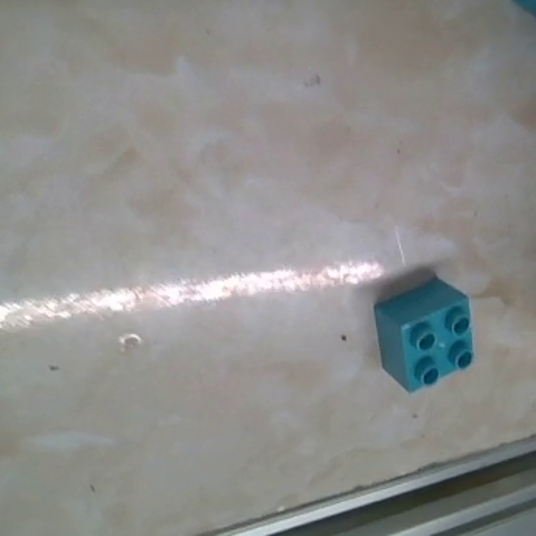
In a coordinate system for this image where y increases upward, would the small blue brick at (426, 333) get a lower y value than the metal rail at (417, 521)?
No.
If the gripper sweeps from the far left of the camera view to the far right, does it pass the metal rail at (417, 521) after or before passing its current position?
After.
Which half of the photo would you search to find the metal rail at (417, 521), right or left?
Right.
